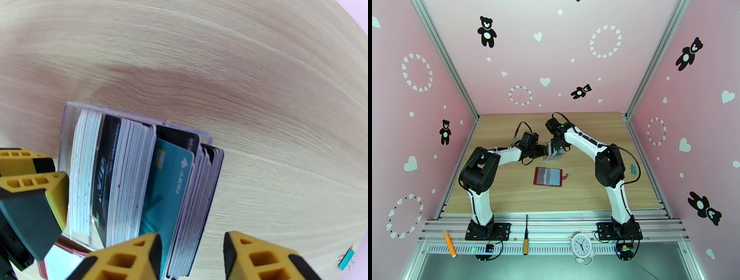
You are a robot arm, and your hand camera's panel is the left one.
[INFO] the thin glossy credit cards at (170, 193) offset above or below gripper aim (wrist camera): up: 19 mm
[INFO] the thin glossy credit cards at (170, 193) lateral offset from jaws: left: 12 mm
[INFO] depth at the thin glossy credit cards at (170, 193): 96 mm
